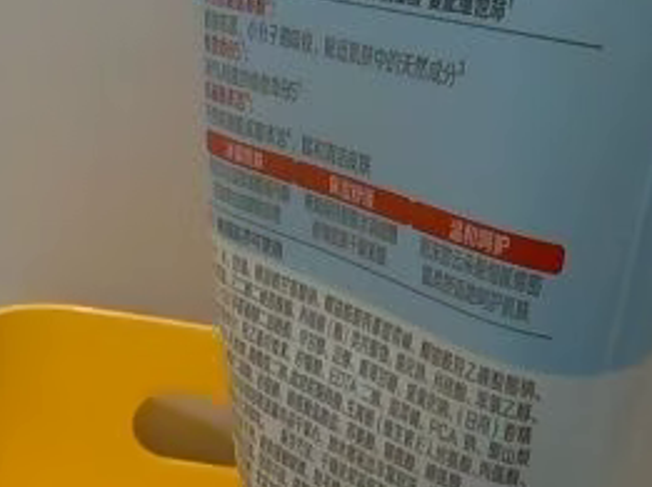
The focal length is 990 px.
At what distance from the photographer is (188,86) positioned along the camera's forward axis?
1.166ft

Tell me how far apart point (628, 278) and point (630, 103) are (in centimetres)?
1.8

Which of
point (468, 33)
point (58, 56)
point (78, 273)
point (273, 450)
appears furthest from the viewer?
point (78, 273)

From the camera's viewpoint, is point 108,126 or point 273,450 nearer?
point 273,450

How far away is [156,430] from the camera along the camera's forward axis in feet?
1.31

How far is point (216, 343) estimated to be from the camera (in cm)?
37.4

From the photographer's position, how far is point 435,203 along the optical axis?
0.10 m

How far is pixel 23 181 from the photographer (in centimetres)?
35.9

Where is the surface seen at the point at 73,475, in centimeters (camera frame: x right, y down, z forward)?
(-10.0, 9.2, 38.2)

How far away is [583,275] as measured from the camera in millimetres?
95

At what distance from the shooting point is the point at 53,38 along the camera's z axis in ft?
1.13

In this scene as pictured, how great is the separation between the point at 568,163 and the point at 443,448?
1.37 inches

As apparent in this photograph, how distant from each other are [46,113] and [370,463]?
10.64 inches

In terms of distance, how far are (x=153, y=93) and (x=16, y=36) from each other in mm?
49

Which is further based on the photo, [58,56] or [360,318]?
[58,56]

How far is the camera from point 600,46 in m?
0.09

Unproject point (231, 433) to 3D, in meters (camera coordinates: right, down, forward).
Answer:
(-0.040, 0.079, 0.403)

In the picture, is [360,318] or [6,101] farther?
[6,101]

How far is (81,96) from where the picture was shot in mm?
352

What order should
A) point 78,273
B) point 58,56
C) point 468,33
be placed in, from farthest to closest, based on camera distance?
point 78,273, point 58,56, point 468,33

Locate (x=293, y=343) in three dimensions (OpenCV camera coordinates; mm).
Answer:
(-4, 12, 116)

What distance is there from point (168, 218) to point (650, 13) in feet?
0.98
